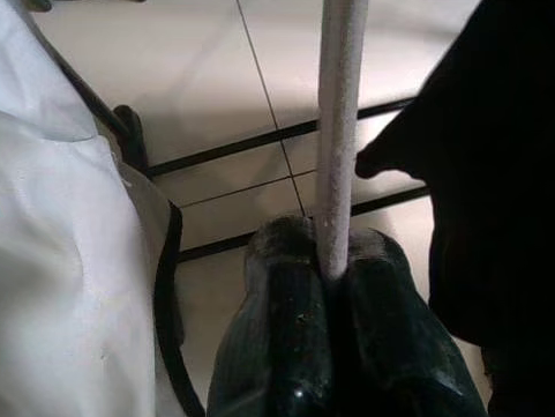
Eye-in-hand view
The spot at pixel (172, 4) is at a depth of 86.6 centimetres.
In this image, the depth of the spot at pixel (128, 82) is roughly 84.7 centimetres.
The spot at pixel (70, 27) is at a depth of 87.4 centimetres.
